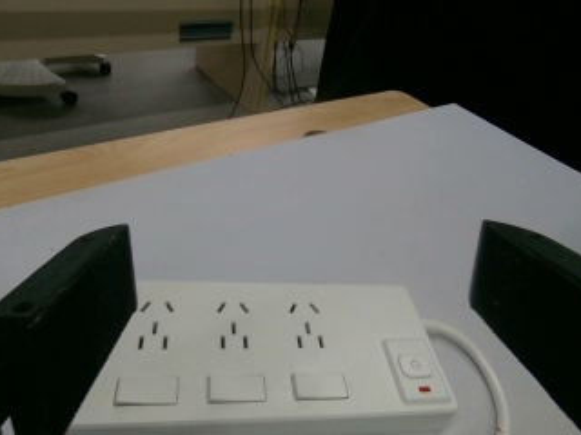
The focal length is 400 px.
**Question:** closer one? the point at (213, 145) / the point at (138, 53)
A. the point at (138, 53) B. the point at (213, 145)
**Answer:** B

**Question:** The point at (394, 151) and the point at (207, 417): which one is nearer to the camera?
A. the point at (394, 151) B. the point at (207, 417)
**Answer:** B

**Question:** Measure how far the point at (287, 211) and the point at (207, 417) are from each other.
A. 33 inches B. 20 inches C. 13 inches D. 8 inches
**Answer:** D

